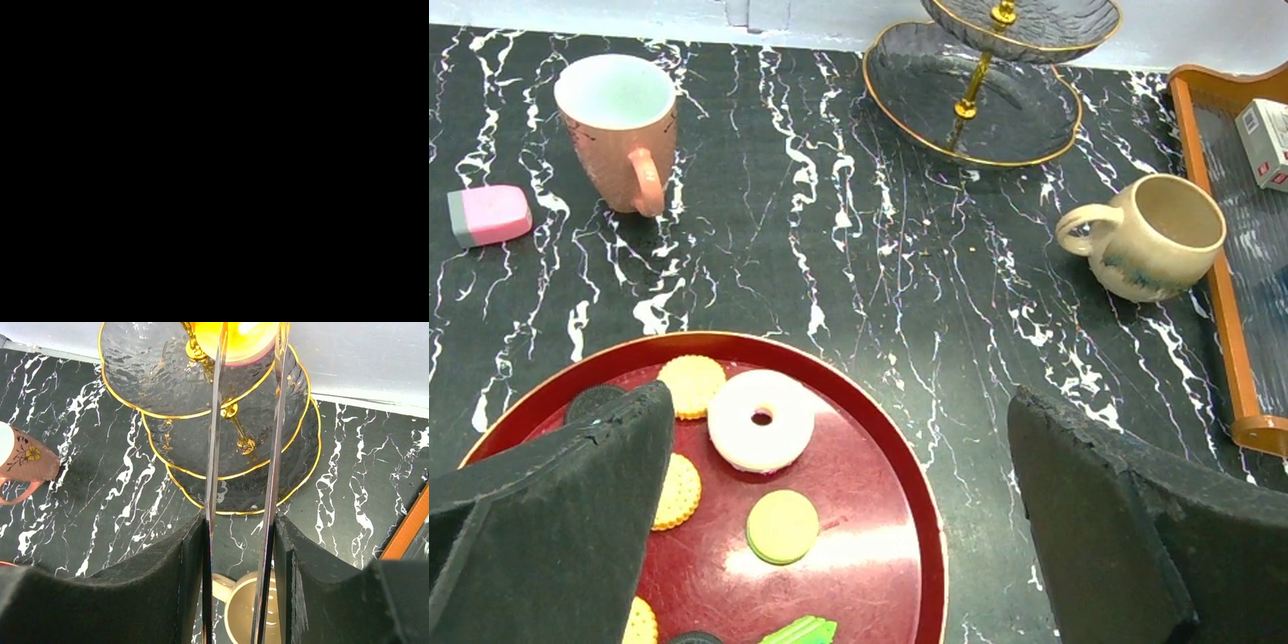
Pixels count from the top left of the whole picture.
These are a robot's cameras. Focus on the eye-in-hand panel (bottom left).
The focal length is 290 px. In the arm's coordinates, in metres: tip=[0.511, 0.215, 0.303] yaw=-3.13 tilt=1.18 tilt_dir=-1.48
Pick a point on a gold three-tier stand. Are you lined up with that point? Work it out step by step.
Gold three-tier stand: pixel (147, 373)
Spot straight below the gripper: (282, 555)
Offset right in the picture ~ -0.085 m
Offset up in the picture ~ 0.132 m
Picture right, in the arm's axes = (cos(yaw), sin(yaw)) = (cos(-3.13), sin(-3.13)) = (-1.000, -0.012)
Picture up, in the arm's axes = (-sin(yaw), cos(yaw)) = (0.012, -1.000)
Move = offset right * picture right + offset up * picture up = -0.085 * (-1.000, -0.012) + 0.132 * (0.012, -1.000) = (0.087, -0.131) m
Target = tip + move = (0.511, 0.215) + (0.087, -0.131) = (0.598, 0.084) m
Length of the move = sqrt(0.087**2 + (-0.131)**2) = 0.157 m
Lined up (within 0.02 m)? 0.157 >= 0.02, so no
